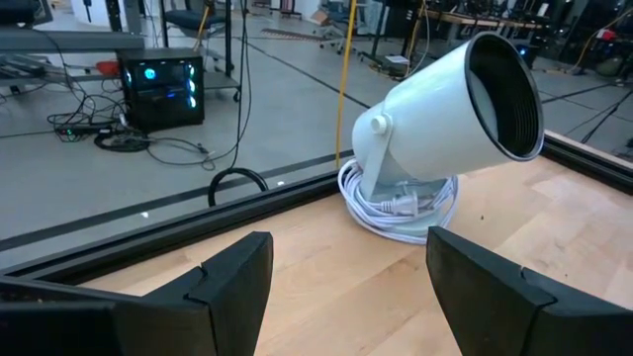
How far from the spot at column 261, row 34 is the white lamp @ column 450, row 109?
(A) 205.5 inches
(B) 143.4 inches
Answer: A
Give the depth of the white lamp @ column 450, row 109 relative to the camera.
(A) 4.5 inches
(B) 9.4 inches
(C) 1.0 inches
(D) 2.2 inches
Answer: B
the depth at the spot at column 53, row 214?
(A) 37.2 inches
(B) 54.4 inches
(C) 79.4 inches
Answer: B
